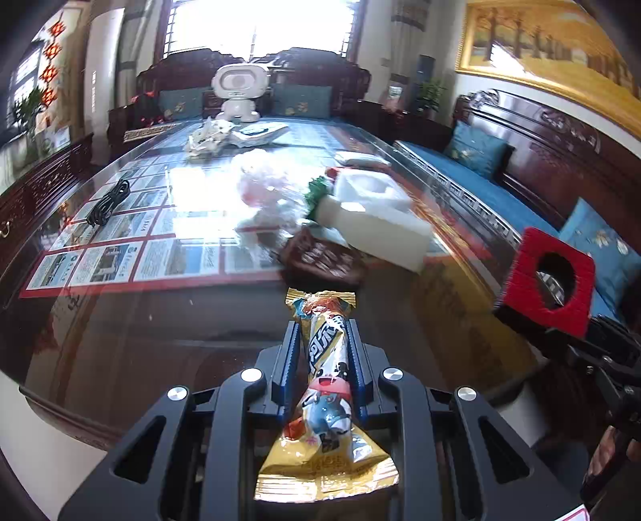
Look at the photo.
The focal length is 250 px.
From the viewpoint of this photo, point (236,398) is 2.6 inches away.
The estimated distance from point (216,291) to point (138,395) is 4.7 inches.
In this image, the depth of point (138,395) is roughly 4.9 inches.
Relative to the camera, point (202,207) sits at a depth of 12.7 inches.
By my estimate, point (216,291) is 8.4 inches from the camera.
Point (441,165) has a depth from the camera of 47.2 inches.
The camera sees point (219,183) at a depth of 15.4 inches.
The camera is separated from point (443,415) by 2.4 inches.
